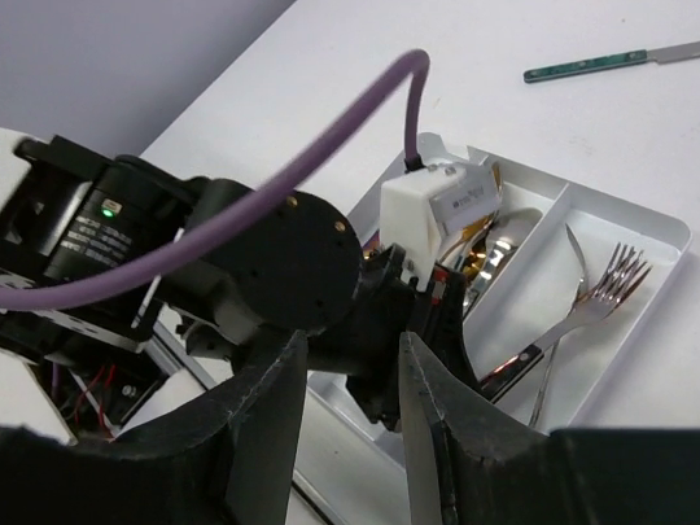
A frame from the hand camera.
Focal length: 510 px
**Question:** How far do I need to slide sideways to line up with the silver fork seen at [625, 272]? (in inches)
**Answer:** With respect to the gripper tips, the lateral displacement of the silver fork seen at [625, 272] is 7.6 in right.

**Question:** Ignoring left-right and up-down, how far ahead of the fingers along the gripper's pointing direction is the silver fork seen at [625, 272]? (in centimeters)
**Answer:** Projected onto the approach axis, the distance from the fingertips to the silver fork seen at [625, 272] comes to 16.3 cm.

